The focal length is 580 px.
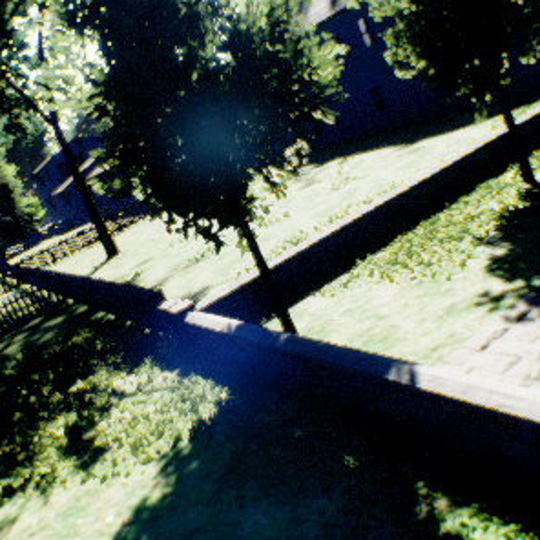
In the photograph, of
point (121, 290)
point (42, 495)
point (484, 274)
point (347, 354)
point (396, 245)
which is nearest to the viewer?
point (347, 354)

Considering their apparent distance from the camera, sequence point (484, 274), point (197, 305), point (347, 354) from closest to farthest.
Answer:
point (347, 354) → point (484, 274) → point (197, 305)

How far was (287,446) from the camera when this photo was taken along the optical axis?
7.33 meters

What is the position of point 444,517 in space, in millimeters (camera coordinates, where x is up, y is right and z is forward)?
(-2127, 1476, 5412)

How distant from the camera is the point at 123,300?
15.2m

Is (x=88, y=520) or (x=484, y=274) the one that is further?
(x=484, y=274)

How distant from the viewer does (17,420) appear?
11670 mm

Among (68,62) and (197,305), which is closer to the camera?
(197,305)

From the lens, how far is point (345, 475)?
6413mm

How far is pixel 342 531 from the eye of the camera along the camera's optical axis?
5.64m

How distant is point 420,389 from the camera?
6.06 m

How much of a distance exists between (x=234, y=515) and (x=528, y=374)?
362 centimetres

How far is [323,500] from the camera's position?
20.4 feet

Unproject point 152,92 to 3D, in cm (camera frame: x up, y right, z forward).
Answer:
(274, -182, 862)

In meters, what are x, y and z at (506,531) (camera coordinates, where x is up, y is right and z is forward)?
(-2.10, 1.87, 5.10)

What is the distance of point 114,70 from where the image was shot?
26.1ft

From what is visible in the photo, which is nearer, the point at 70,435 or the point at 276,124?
the point at 276,124

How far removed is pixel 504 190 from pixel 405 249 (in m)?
3.01

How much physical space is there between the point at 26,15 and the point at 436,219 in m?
22.2

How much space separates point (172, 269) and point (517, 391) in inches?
638

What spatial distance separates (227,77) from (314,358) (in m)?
4.42

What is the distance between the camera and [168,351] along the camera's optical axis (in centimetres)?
1225

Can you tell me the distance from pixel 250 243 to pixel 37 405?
20.6 ft
